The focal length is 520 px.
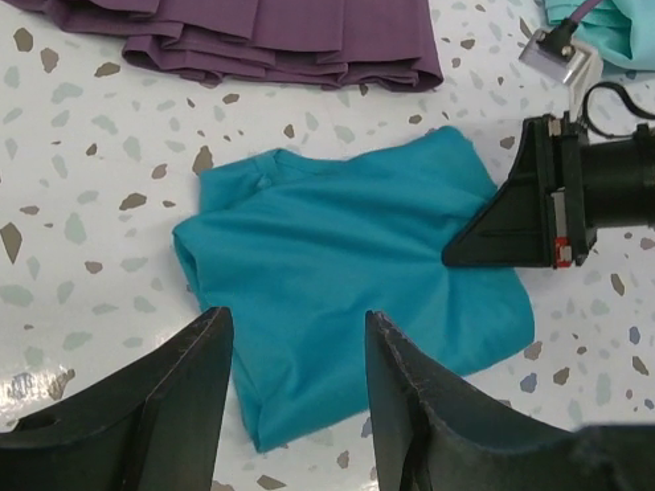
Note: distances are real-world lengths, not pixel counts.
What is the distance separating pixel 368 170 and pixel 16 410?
0.28 m

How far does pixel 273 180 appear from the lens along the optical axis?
37.7 cm

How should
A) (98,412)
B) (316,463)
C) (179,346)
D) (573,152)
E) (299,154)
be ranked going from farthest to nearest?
1. (299,154)
2. (316,463)
3. (573,152)
4. (179,346)
5. (98,412)

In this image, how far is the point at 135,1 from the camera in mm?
359

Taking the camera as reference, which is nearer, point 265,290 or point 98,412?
point 98,412

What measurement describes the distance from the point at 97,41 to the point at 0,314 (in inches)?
8.27

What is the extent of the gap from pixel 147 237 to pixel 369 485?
0.734ft

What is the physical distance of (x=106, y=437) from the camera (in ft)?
0.20

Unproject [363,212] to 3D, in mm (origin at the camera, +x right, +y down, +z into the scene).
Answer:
(26, -24, 372)

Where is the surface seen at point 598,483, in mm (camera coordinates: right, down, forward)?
(17, 15, 33)

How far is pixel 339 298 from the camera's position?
1.170ft

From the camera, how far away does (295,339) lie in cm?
34.3

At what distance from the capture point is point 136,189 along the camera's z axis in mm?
359

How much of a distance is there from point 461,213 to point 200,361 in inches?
12.04

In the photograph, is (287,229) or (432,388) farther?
(287,229)

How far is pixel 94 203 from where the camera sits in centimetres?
34.8

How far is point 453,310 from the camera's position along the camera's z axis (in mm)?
372

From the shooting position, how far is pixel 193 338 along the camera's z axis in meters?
0.12

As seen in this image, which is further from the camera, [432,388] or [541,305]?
[541,305]

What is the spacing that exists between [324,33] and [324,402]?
0.27 m

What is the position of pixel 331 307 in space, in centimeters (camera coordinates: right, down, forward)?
(0.3, 4.2, 35.4)

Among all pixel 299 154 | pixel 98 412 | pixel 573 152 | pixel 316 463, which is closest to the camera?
pixel 98 412
